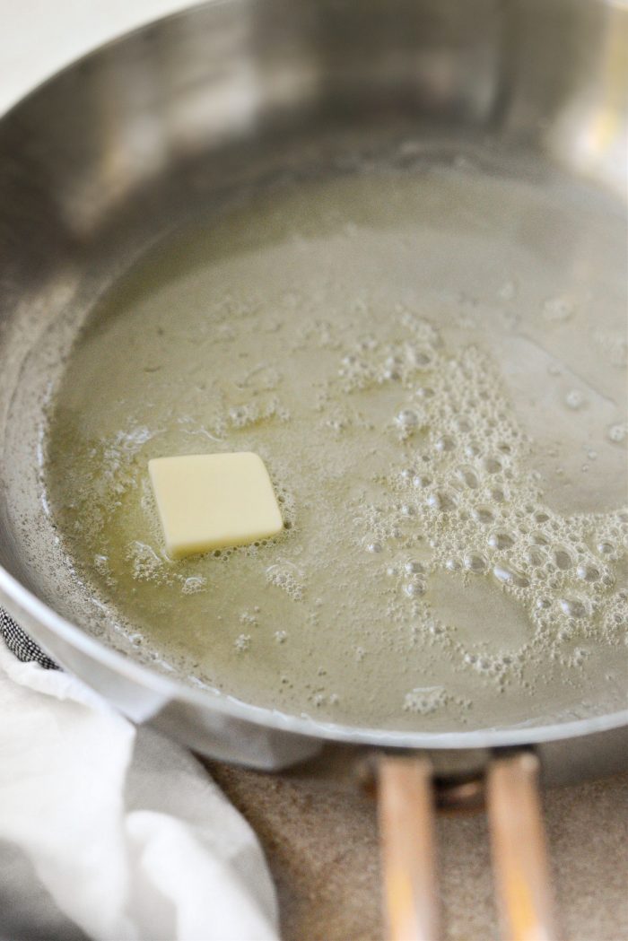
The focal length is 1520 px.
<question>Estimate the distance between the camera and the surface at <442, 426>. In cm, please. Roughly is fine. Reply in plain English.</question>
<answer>The camera is 43 cm from the surface at <442, 426>.</answer>
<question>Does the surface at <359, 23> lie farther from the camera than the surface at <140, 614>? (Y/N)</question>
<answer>Y.</answer>
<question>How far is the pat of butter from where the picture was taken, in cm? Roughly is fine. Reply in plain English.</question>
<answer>It's 40 cm away.</answer>
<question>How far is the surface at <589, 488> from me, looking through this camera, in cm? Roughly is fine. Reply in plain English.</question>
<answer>Approximately 42 cm.</answer>
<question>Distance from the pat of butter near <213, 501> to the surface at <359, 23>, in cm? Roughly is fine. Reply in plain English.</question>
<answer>Straight line: 20 cm.</answer>
